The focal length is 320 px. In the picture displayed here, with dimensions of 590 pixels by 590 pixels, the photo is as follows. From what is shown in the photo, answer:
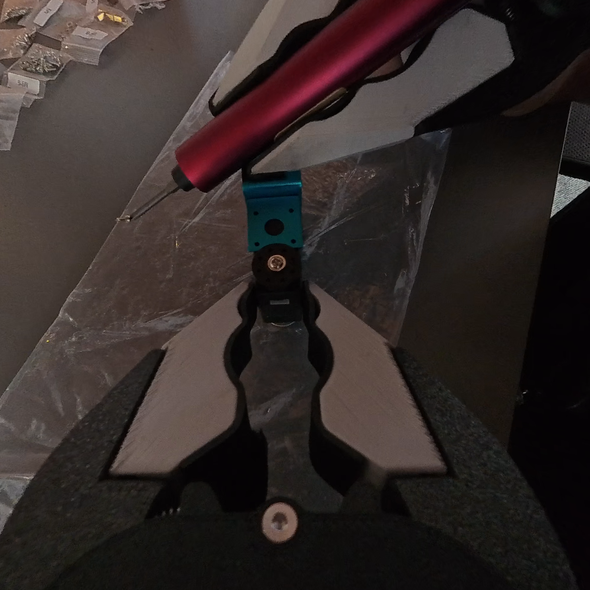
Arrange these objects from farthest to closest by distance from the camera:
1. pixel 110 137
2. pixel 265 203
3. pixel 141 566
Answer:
pixel 110 137
pixel 265 203
pixel 141 566

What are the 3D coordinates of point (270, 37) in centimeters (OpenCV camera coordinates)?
(-0.9, -8.8, 11.6)

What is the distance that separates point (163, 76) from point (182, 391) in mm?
264

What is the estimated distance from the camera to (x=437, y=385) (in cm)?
8.2

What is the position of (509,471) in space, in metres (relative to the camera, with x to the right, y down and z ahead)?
(0.042, 0.035, 0.062)

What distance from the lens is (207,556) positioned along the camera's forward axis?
0.04 metres

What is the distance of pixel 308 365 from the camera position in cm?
16.1

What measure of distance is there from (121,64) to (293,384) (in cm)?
27.8

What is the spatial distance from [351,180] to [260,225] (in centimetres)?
9.7

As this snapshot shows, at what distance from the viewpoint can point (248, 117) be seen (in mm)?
121

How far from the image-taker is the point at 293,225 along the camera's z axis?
0.14m

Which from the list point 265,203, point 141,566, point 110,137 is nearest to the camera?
point 141,566

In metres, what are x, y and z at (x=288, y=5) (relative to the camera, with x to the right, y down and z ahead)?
(-0.003, -0.097, 0.115)

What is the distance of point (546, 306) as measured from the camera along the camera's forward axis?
0.18m

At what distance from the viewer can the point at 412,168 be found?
0.693ft

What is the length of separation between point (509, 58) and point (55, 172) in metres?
0.25

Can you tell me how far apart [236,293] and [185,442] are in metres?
0.06

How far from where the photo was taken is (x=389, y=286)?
17.8 centimetres

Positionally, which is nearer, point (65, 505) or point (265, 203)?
point (65, 505)

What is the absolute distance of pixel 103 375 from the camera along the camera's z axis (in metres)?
0.16

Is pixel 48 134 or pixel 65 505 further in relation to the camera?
pixel 48 134

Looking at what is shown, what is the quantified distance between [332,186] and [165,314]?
0.416 feet
